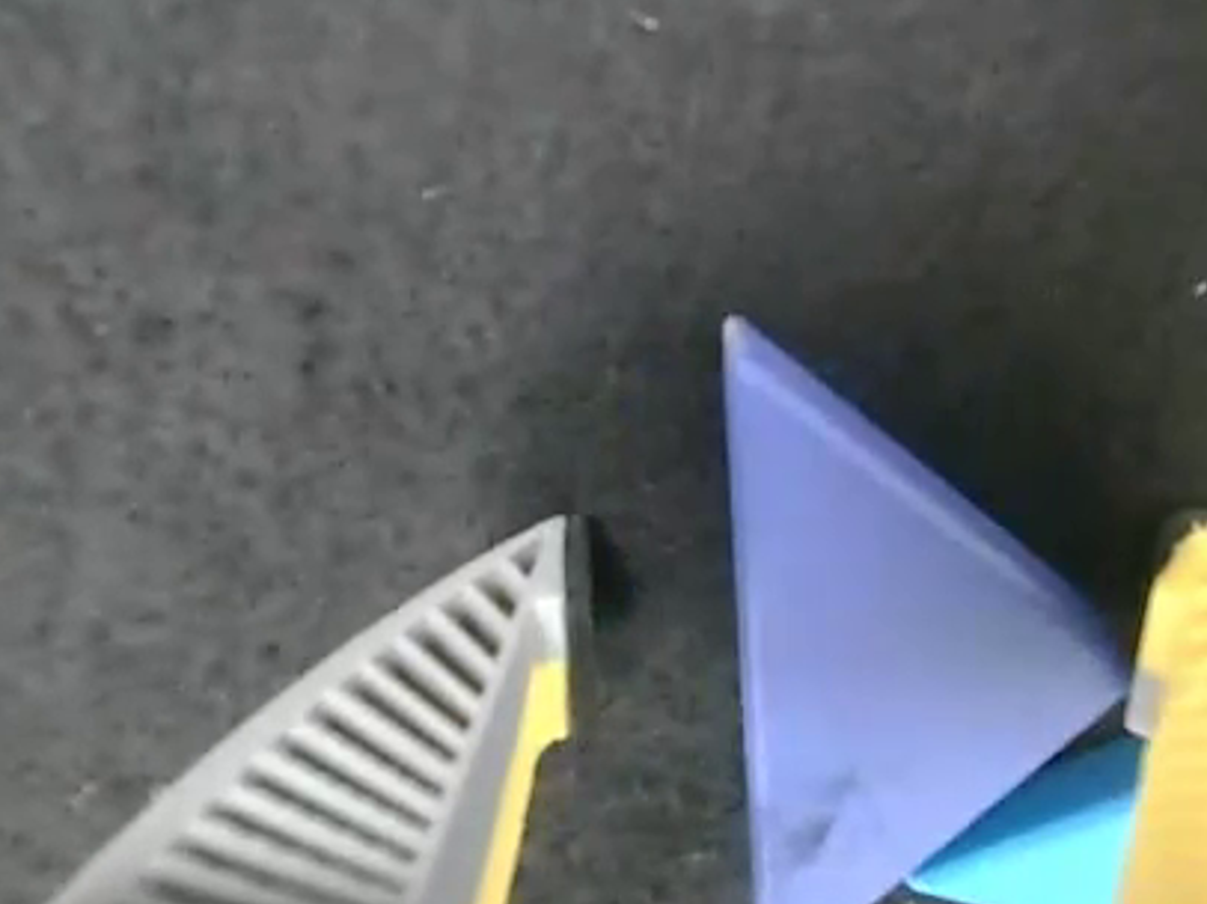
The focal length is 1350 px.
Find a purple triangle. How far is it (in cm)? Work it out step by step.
Position in the image: (881, 685)
Edge pixels: (738, 650), (1100, 630)
Size in the image = √((1100 - 738)² + (650 - 630)²) = 363 px
Real size ≈ 3.1 cm
Depth = focal length · real size / size in the image = 1350 · 3.1 / 363 = 11.5 cm
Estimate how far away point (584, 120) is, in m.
0.098
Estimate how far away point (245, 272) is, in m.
0.102
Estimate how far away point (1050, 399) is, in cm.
10.8
